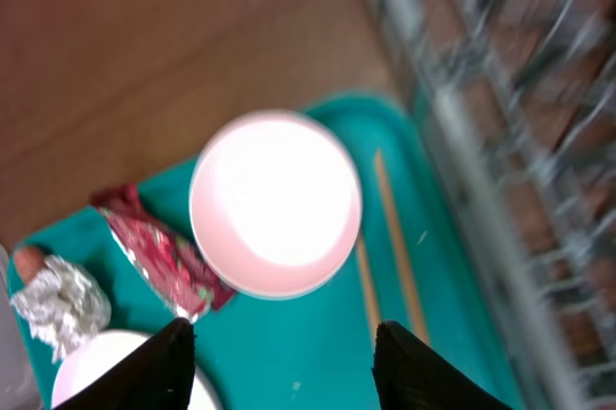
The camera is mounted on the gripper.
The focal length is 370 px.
[request] so is the red wrapper @ (163, 255) left of the tool tip or what
[reply] yes
[request] Would the hand remain short of the red wrapper @ (163, 255) following a 3.3 inches forward move along its axis?
[reply] yes
[request] Ignoring left-right and up-down, how far ahead of the fingers along the approach axis is the bowl @ (275, 187)?
[reply] roughly 6.9 inches
